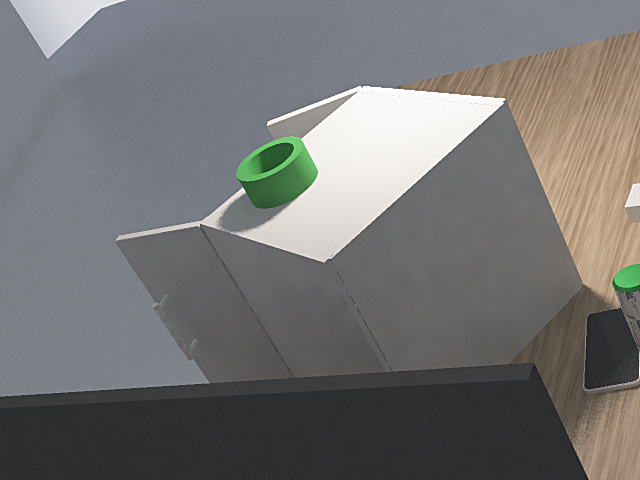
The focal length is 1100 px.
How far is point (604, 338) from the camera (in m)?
1.49
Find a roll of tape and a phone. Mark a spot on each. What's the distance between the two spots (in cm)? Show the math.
Roll of tape: pixel (280, 178), depth ≈ 148.9 cm
Phone: pixel (609, 353), depth ≈ 146.2 cm
Difference across the image ≈ 49.8 cm
Depth difference = 148.9 - 146.2 = 2.7 cm
Straight-line distance = √(difference across the image² + depth difference²) = √(49.8² + 2.7²) = 49.9 cm
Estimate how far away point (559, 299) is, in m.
1.59
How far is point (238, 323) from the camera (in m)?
1.68
